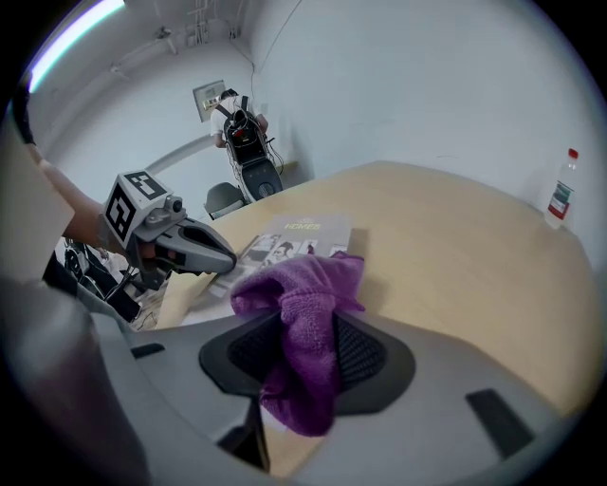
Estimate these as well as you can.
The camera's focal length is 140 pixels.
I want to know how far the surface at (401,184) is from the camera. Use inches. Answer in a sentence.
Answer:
The distance from the camera to the surface at (401,184) is 15.5in.
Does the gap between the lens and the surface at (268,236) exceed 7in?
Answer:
Yes
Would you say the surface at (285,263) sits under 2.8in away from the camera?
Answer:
No
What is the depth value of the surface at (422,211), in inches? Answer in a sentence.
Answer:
The surface at (422,211) is at a depth of 10.4in.
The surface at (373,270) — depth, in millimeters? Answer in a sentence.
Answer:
The z-distance from the camera to the surface at (373,270) is 184mm.
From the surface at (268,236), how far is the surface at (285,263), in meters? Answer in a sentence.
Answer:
The straight-line distance between the surface at (268,236) and the surface at (285,263) is 0.147m.
